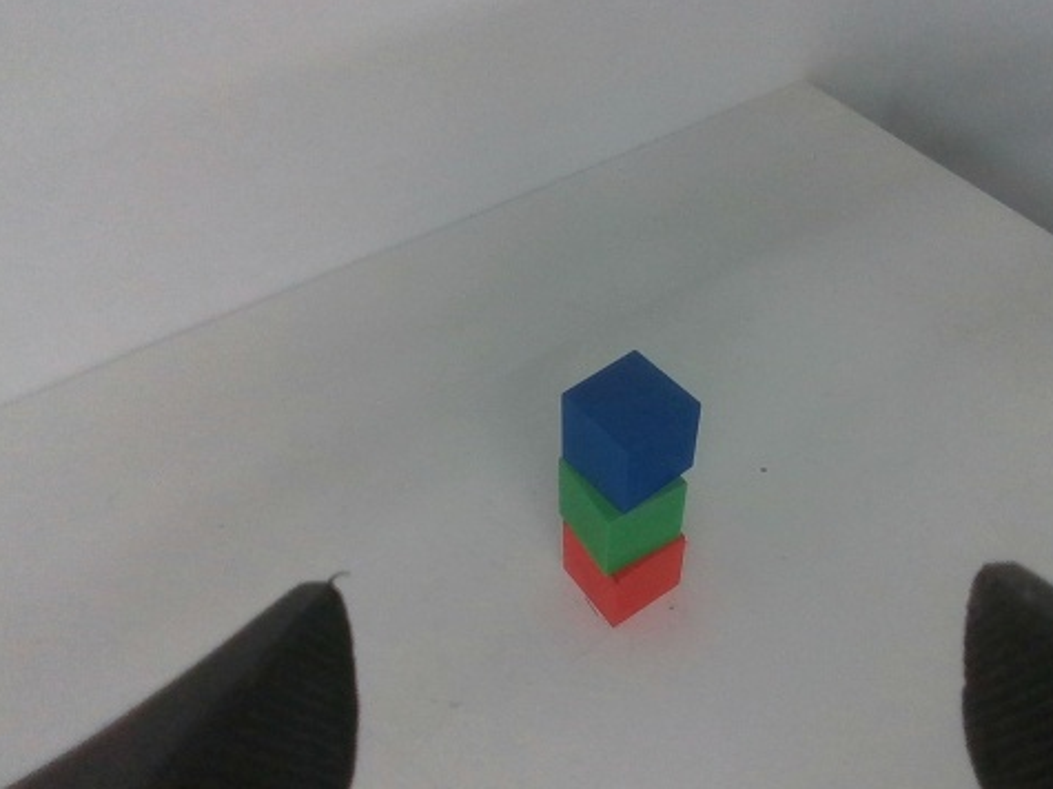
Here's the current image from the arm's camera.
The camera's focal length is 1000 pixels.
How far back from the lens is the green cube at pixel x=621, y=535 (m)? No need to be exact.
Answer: approximately 0.52 m
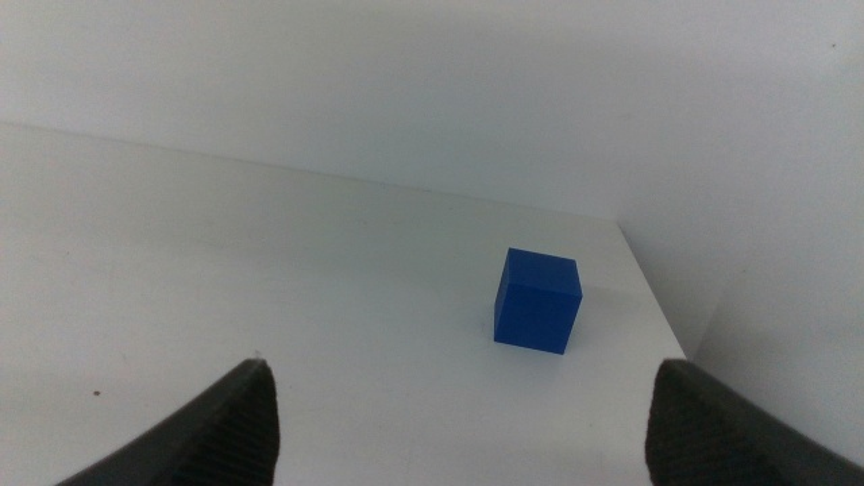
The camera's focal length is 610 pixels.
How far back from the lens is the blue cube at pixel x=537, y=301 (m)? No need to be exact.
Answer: approximately 0.40 m
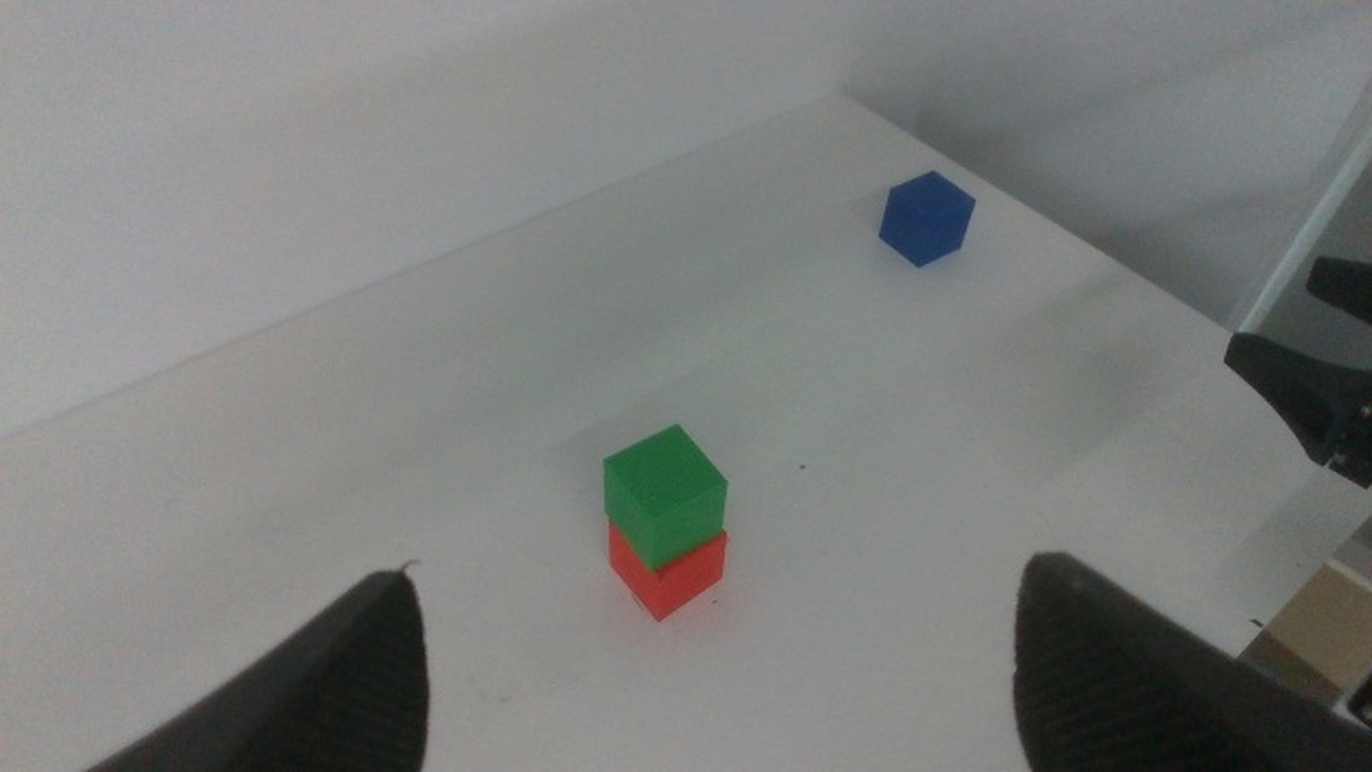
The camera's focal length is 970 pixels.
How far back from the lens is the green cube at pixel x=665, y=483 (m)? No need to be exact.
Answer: approximately 0.52 m
